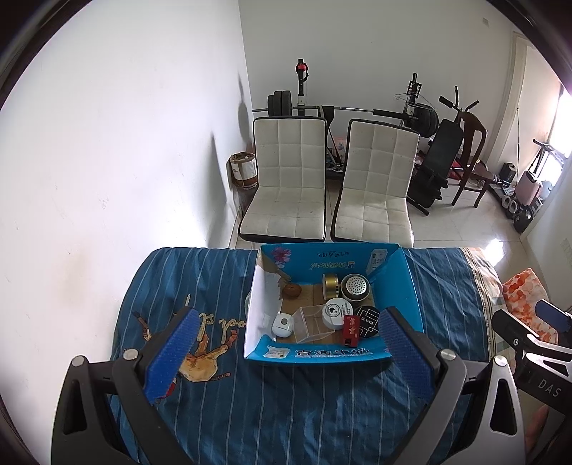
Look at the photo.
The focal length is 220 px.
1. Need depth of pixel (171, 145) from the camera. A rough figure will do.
~72 centimeters
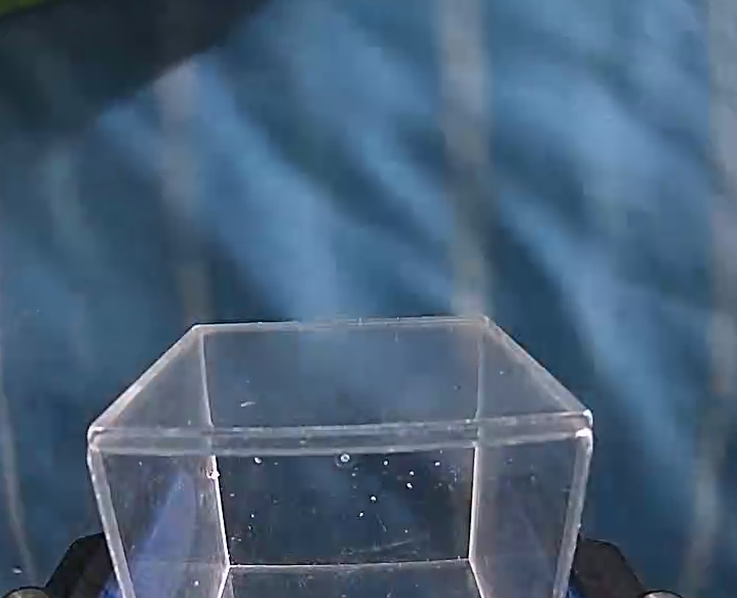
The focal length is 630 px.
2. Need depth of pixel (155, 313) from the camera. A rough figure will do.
~17 centimeters
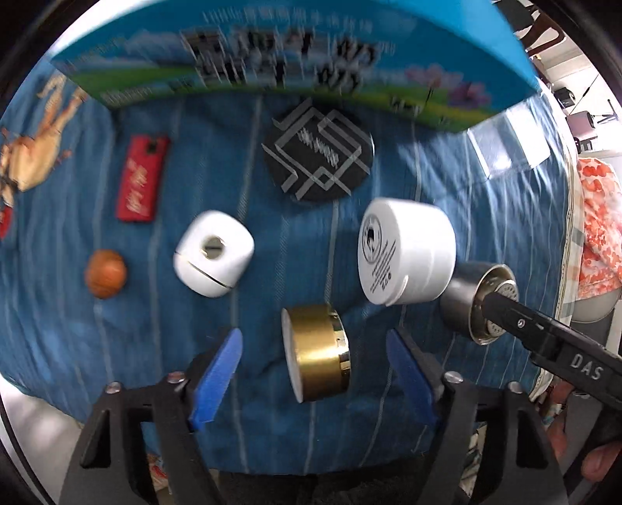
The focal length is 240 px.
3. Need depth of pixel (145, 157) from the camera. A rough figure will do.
~14 centimeters
